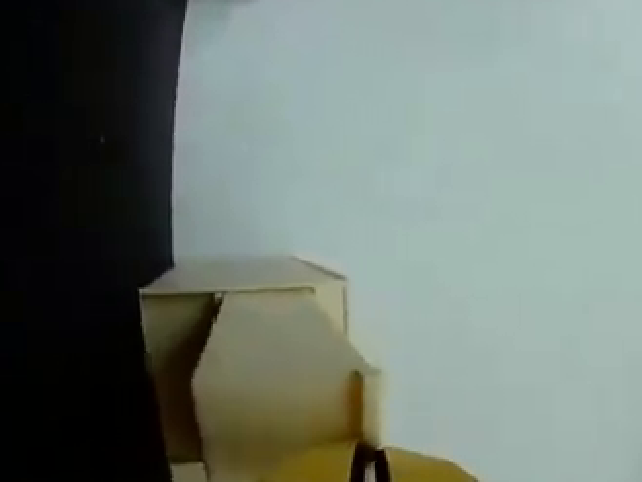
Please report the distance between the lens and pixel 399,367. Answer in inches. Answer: approximately 20.5 in
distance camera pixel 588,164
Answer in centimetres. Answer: approximately 60.6 cm
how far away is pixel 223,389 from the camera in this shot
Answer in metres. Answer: approximately 0.116 m
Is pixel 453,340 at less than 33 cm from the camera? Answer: no
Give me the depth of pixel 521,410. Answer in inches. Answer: approximately 22.5 in
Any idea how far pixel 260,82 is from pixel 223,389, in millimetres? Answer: approximately 433 mm
